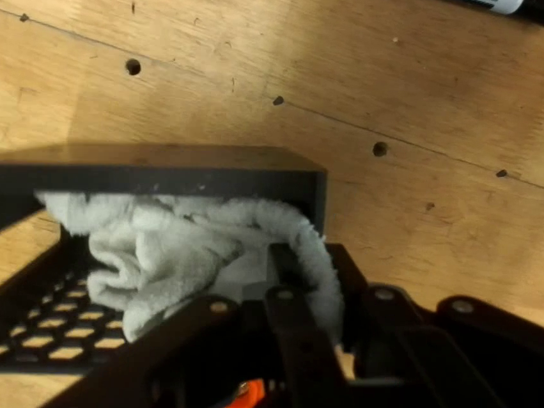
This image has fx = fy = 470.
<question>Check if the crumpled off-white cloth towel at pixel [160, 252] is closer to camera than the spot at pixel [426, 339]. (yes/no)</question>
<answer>No.</answer>
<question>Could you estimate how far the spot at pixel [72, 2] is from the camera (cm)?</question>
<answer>Around 26.6 centimetres.</answer>
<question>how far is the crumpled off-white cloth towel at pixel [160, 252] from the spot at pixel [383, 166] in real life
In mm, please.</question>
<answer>Around 172 millimetres.</answer>
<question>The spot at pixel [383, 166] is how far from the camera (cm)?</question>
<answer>Around 30.1 centimetres.</answer>
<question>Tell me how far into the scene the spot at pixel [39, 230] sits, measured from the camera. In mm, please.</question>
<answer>Around 289 millimetres.</answer>
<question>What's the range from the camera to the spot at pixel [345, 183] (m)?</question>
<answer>Around 0.301 metres.</answer>
